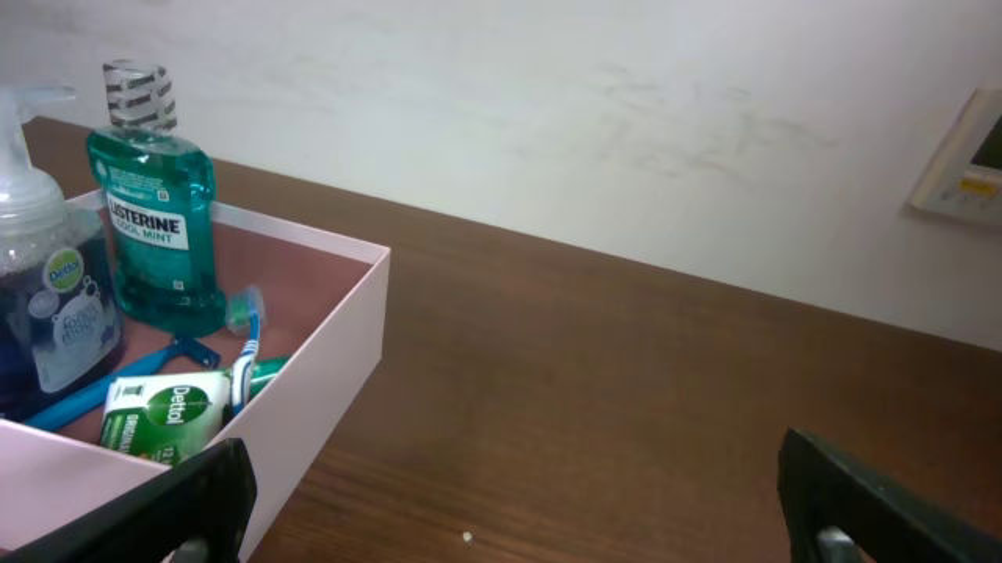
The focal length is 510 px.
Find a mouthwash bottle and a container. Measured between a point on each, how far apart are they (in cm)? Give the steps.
Mouthwash bottle: pixel (149, 211), depth ≈ 30.5 cm
Container: pixel (337, 352), depth ≈ 28.1 cm
Gap in the image plane ≈ 14.7 cm
Depth gap = 30.5 - 28.1 = 2.4 cm
Distance = √(gap in the image plane² + depth gap²) = √(14.7² + 2.4²) = 14.9 cm
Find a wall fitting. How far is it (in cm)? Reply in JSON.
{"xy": [963, 157], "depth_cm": 49.8}
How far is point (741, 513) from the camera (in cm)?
31.6
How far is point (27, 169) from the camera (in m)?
0.244
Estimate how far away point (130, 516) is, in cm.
6.5
